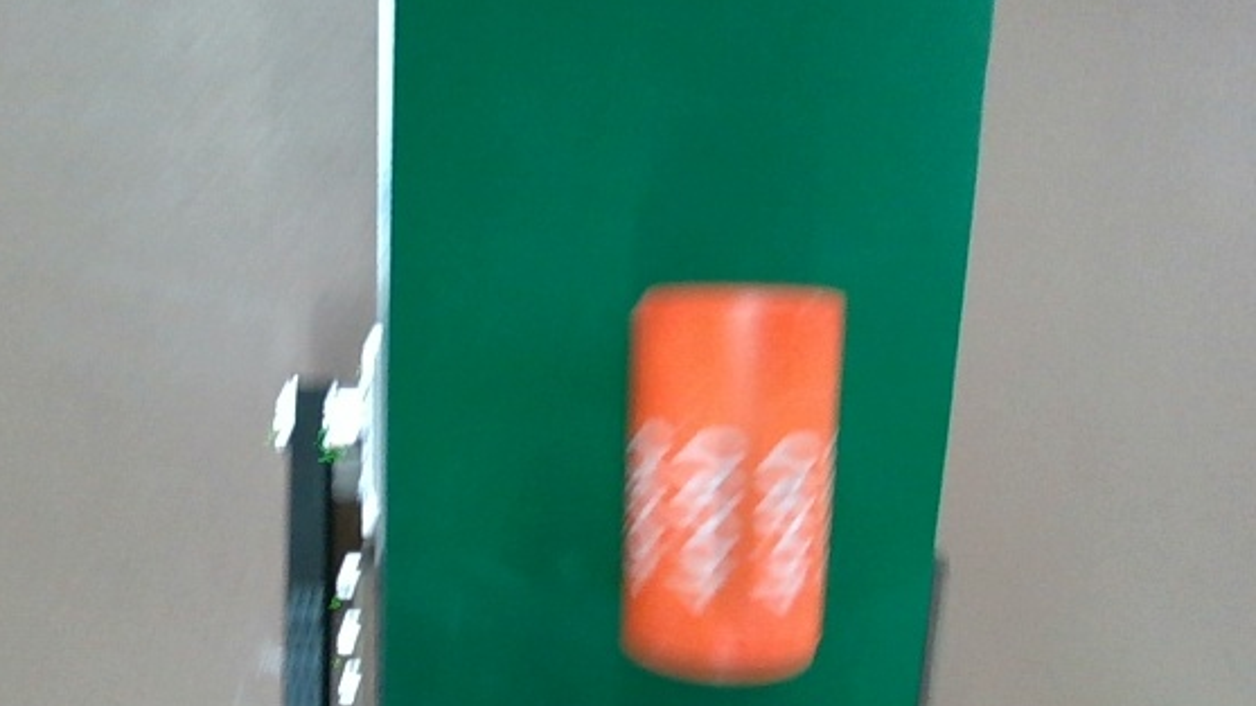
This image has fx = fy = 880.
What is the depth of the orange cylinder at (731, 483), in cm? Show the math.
Real size ≈ 4.7 cm
Edge pixels: (628, 479), (831, 487)
Apparent size = √((831 − 628)² + (487 − 479)²) = 203 px
Depth = focal length × real size ÷ apparent size = 880 × 4.7 ÷ 203 = 20.4 cm
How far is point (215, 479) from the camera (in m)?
0.274
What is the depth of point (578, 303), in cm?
21.3
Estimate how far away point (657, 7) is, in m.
0.205
